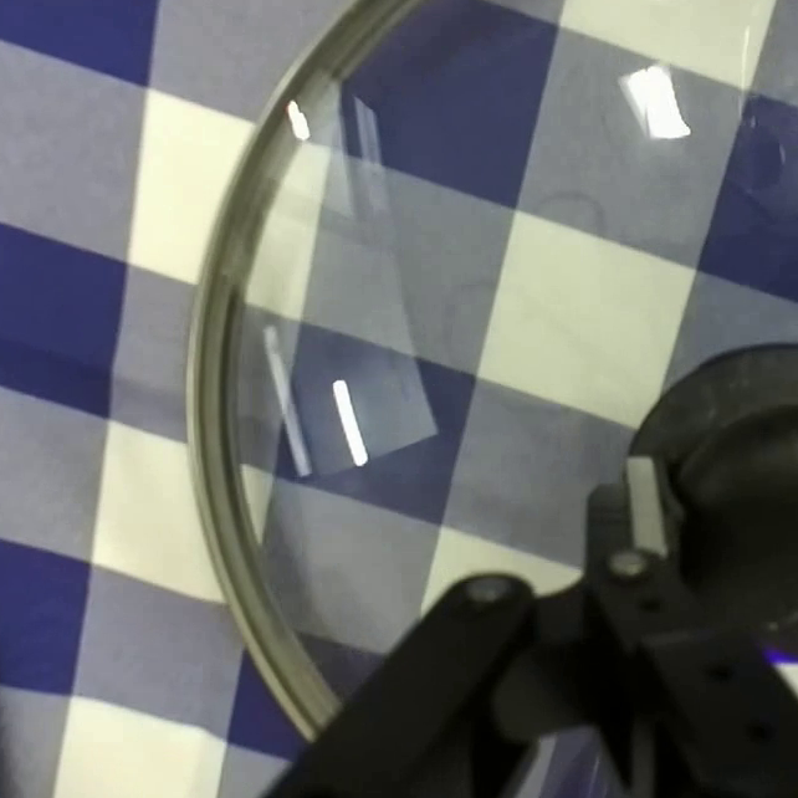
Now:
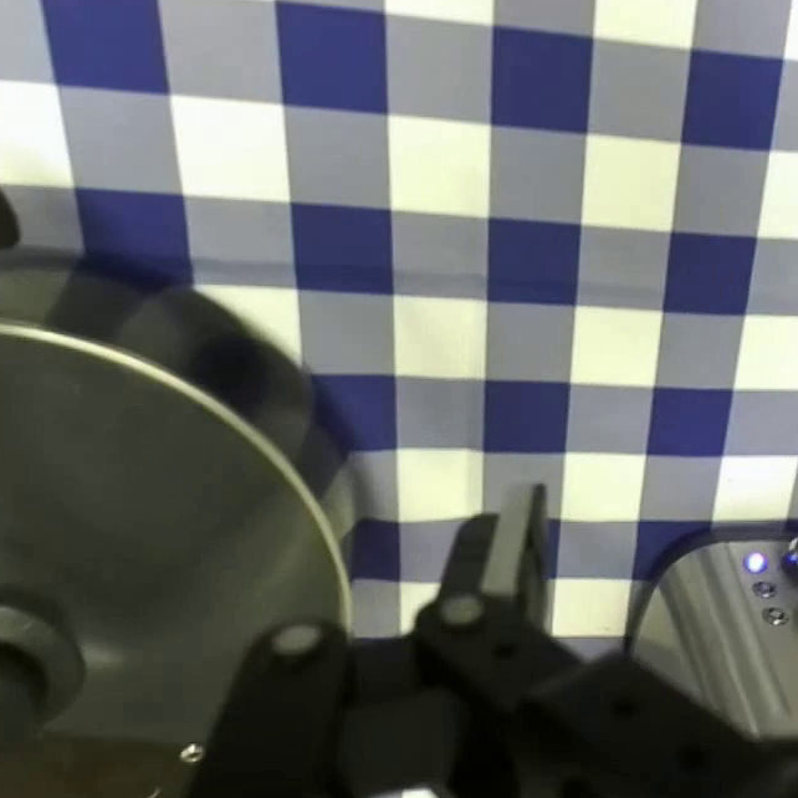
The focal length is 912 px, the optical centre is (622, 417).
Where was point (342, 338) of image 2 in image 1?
[9, 474]
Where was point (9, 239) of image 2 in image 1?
out of view
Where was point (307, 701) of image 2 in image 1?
on the gripper
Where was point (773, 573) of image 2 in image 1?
out of view
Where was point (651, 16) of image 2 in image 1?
[682, 8]
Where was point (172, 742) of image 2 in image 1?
out of view
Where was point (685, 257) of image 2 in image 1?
hidden
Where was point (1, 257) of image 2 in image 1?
out of view
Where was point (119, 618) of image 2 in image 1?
out of view
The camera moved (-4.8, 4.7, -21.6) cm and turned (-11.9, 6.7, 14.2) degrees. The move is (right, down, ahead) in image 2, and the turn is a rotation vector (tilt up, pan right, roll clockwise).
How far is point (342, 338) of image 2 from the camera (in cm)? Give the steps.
Match in image 1: (9, 474)
Lens distortion: small
Corrected for the turn = (9, 474) rotated by (11.9, -6.7, -14.2) degrees = (-140, 458)
Parallax in x = -140 - 342 = -482 px
Pixels from centre = -140 - 622 = -762 px
Depth = (focal length × move right - pixels from centre × move ahead) / parallax = (912 × (-4.8) - (-762) × (-21.6)) / (-482) = (-4377.6 - 16459.2) / (-482) = -20836.8 / (-482) = 43.2 cm
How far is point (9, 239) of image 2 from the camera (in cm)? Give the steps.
Match in image 1: out of view, so can't triangulate
Estimated depth ≈ 30.3 cm
